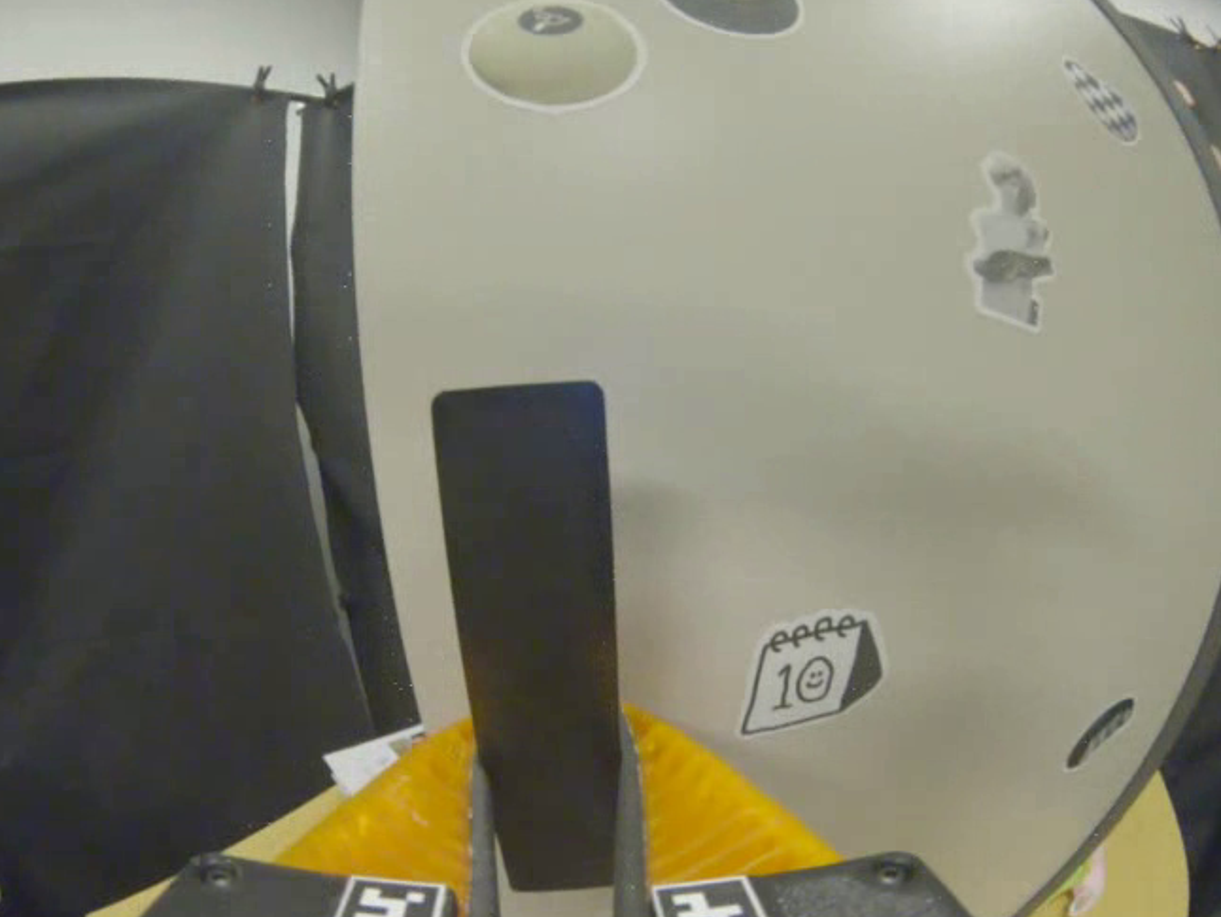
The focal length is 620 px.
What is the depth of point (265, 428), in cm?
111.0
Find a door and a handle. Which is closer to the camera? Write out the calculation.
Door: pixel (836, 360), depth ≈ 13.9 cm
Handle: pixel (524, 624), depth ≈ 11.7 cm
Comparison: 11.7 < 13.9
Answer: handle
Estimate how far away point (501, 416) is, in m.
0.111
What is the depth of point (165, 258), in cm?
90.6
